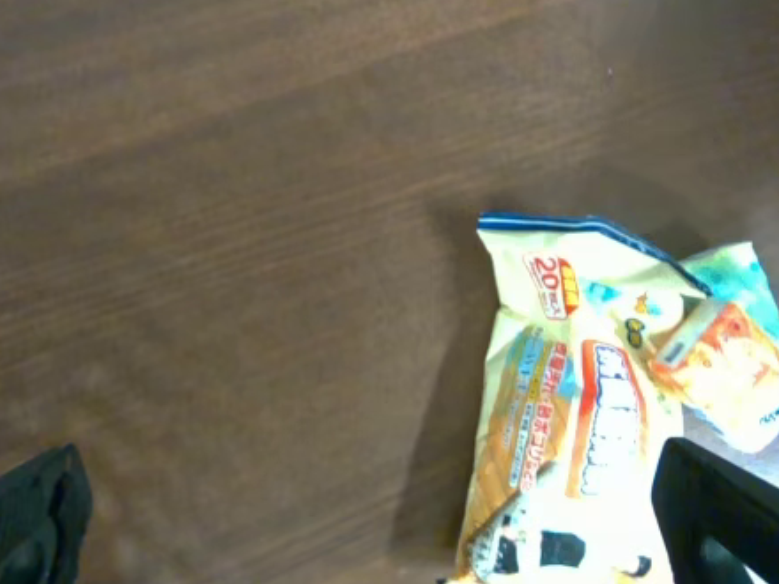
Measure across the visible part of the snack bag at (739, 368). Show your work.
True size ≈ 5.6 cm
Edge pixels: (698, 413), (769, 337)
Size in the image = √((769 - 698)² + (413 - 337)²) = 104 px
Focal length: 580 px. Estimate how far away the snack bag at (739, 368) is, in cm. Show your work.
Distance = focal length · true size / size in the image = 580 · 5.6 / 104 = 31.2 cm
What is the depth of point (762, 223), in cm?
37.2
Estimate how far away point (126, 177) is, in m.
0.347
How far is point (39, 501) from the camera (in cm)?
8.4
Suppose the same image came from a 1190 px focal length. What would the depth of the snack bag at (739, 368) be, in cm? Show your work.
Distance = focal length · true size / size in the image = 1190 · 5.6 / 104 = 64.1 cm
